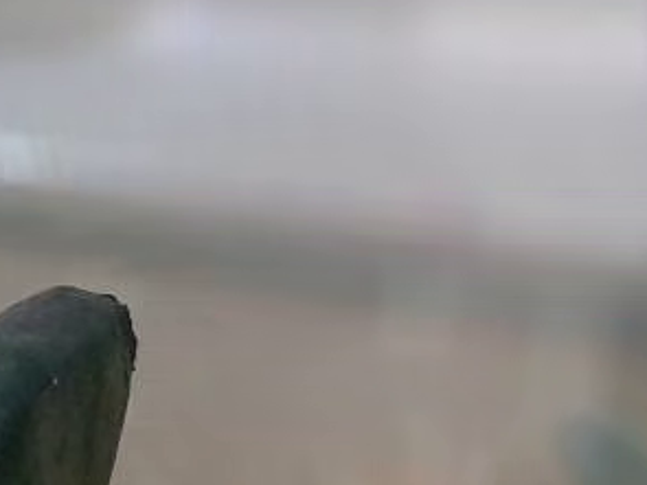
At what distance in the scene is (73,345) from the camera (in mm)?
82

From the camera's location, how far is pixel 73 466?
0.080m

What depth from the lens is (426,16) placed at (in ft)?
0.557

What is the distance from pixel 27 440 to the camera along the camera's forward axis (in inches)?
2.72
